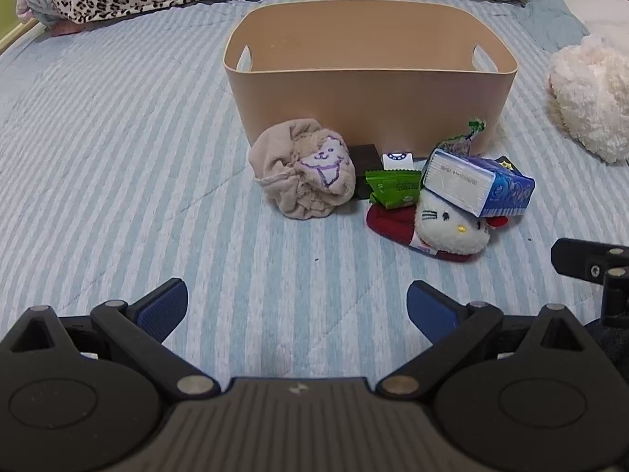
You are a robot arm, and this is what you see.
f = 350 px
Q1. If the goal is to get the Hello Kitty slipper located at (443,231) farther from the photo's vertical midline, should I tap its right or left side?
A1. left

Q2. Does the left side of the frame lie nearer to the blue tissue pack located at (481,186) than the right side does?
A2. no

